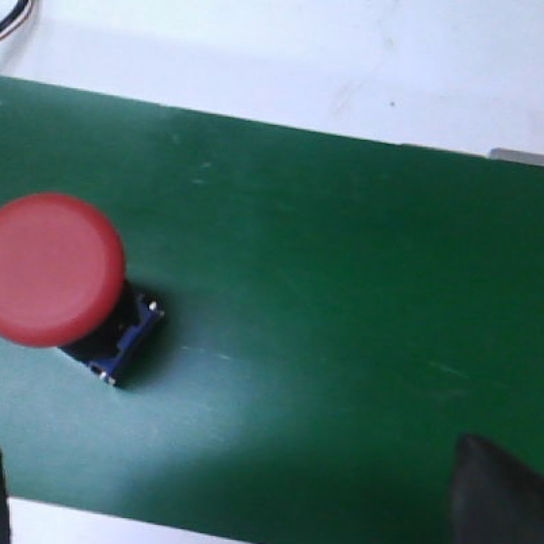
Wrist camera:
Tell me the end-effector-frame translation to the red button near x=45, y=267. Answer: left 4.3 cm, up 2.8 cm, forward 4.2 cm
